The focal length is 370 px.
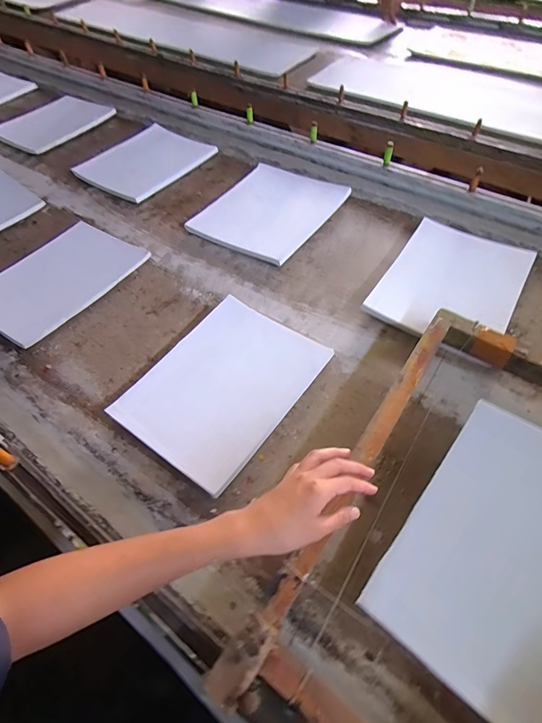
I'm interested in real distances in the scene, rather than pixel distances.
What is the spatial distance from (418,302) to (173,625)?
547 mm

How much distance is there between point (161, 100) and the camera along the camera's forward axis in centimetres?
112.3

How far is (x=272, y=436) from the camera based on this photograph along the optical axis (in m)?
0.508

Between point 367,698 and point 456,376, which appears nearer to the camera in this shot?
point 367,698

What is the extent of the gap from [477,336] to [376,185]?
45.6 cm

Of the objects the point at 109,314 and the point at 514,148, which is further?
the point at 514,148

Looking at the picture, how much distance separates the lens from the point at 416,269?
0.643 metres

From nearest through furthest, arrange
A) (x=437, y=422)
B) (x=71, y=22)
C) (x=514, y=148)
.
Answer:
(x=437, y=422), (x=514, y=148), (x=71, y=22)

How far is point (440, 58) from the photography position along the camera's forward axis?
1.434m

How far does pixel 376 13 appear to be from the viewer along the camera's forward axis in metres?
1.669

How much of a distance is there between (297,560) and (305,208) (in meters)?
0.653

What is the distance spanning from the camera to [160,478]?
478 mm

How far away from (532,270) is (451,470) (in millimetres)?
456

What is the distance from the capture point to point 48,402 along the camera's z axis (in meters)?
0.546

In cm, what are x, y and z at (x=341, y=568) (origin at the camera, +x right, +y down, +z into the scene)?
(7.9, 23.1, 41.6)

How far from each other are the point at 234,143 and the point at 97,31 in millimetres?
1283

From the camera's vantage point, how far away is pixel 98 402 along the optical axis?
21.45 inches

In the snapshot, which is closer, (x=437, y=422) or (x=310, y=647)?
(x=310, y=647)

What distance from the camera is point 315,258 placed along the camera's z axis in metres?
0.717

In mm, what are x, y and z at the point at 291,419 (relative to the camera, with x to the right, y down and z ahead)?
(29, 81, 524)

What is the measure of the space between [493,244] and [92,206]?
83.2cm

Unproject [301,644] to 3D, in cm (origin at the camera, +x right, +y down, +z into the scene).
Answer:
(3.1, 28.7, 37.9)

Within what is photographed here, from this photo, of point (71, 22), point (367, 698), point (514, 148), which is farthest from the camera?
point (71, 22)
